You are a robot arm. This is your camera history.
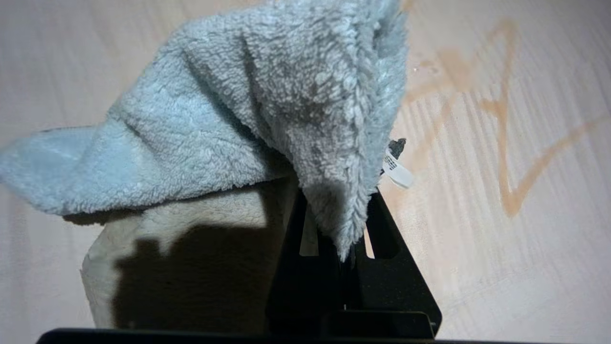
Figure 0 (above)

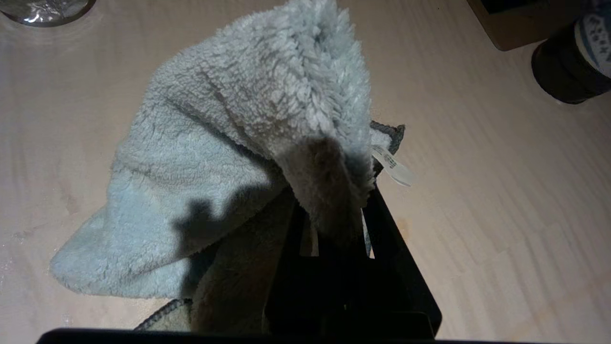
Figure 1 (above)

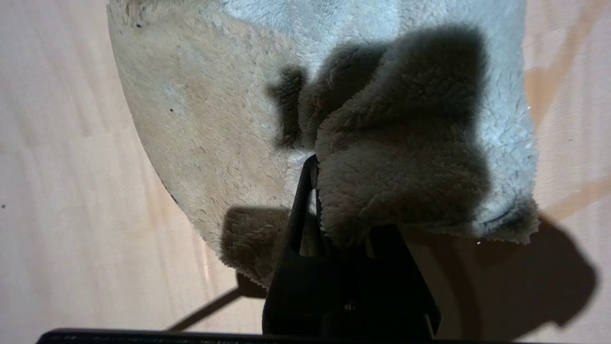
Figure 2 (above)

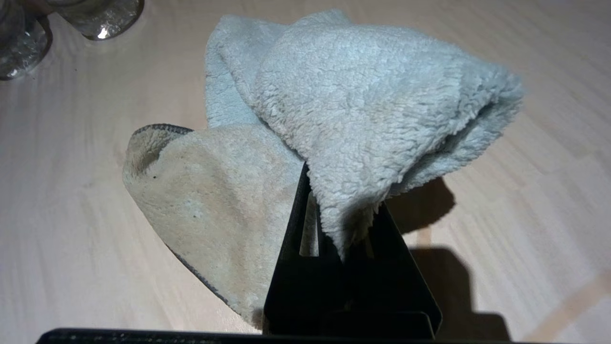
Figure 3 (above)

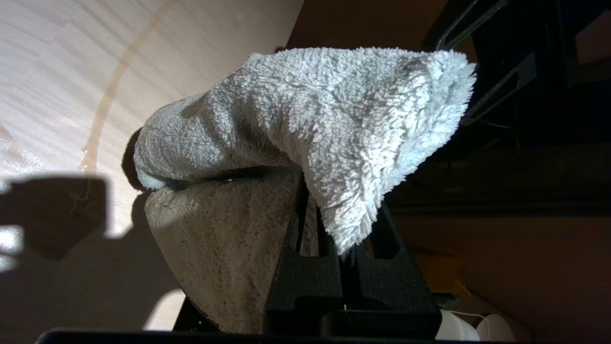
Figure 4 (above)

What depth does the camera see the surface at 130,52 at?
314mm
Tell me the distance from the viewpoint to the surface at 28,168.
245mm
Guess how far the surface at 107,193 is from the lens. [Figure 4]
281mm
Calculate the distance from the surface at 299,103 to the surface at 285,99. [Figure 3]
10mm
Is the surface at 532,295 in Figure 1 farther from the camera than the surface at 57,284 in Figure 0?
Yes
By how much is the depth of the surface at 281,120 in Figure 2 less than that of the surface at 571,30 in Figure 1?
111mm
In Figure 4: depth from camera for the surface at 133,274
287mm
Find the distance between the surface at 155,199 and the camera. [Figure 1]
148mm
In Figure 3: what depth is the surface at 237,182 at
164mm
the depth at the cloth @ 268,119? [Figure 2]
140mm
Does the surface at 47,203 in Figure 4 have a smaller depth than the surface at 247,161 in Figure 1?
No
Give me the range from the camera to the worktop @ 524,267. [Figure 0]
219mm
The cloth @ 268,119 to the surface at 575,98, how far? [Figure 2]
136mm
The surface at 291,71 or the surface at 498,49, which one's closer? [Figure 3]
The surface at 291,71
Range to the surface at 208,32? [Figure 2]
132mm
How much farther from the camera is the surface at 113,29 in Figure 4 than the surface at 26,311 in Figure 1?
141mm
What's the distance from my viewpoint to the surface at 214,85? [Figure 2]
138mm
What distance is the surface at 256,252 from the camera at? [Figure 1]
149mm
